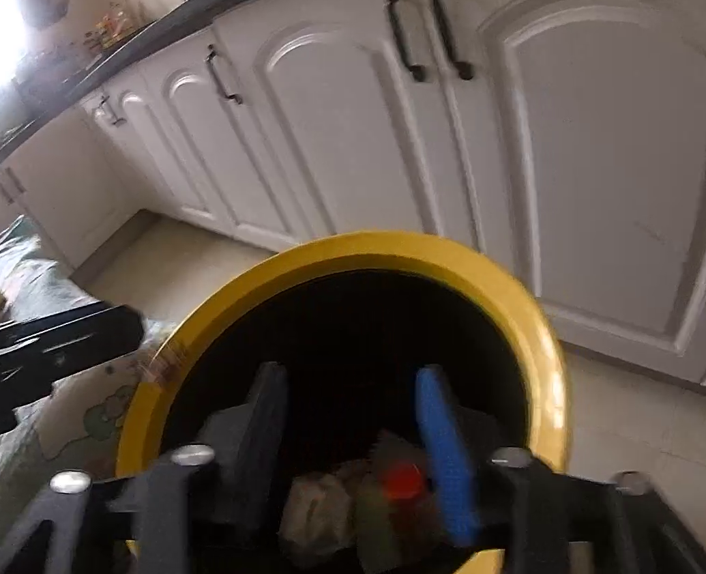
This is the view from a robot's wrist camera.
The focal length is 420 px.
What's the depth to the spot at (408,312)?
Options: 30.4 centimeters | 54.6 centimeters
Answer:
30.4 centimeters
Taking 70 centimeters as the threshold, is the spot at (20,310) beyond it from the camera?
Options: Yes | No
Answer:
No
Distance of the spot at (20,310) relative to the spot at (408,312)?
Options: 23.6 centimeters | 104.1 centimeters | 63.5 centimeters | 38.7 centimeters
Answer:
38.7 centimeters
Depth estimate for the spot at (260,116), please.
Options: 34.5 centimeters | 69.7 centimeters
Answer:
69.7 centimeters
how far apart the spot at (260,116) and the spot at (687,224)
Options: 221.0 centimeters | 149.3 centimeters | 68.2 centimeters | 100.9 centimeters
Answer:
68.2 centimeters
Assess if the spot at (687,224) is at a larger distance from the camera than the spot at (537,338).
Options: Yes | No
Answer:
Yes
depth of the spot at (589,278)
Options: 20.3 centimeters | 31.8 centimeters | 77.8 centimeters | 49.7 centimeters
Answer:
49.7 centimeters
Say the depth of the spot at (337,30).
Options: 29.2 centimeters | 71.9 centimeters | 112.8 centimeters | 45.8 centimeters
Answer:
45.8 centimeters
